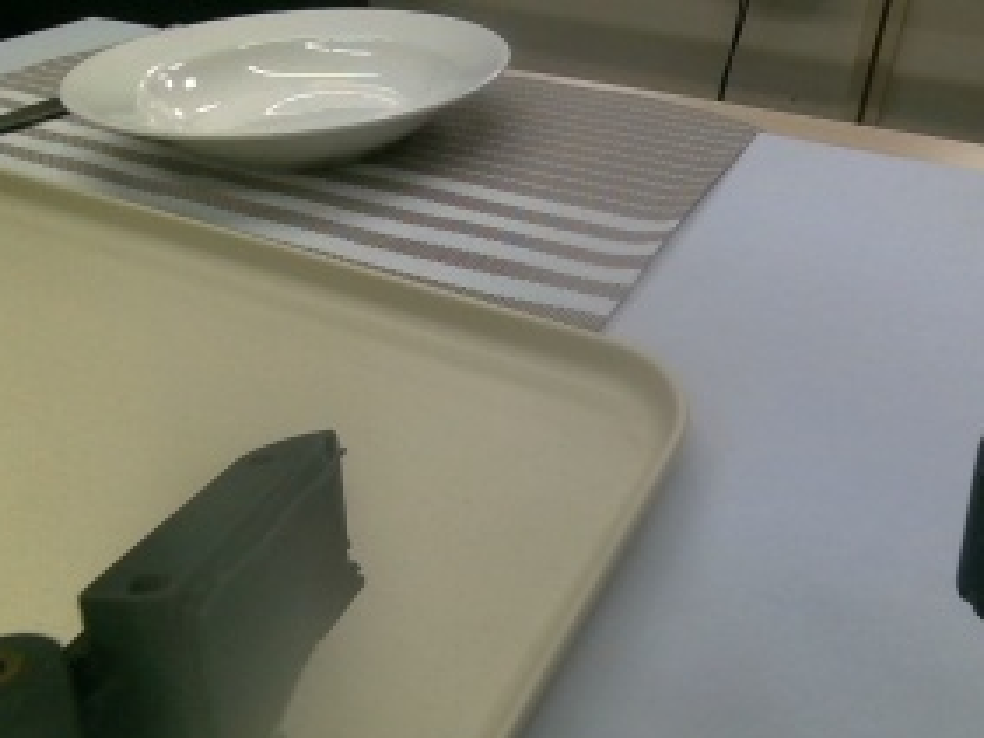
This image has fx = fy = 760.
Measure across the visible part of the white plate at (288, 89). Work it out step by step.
Physical size ~ 18.9 cm
Edge pixels: (61, 89), (477, 89)
Size in pixels = 477 - 61 = 416 px
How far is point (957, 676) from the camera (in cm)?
16.0
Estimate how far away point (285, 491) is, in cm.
8.1
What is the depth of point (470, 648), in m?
0.162
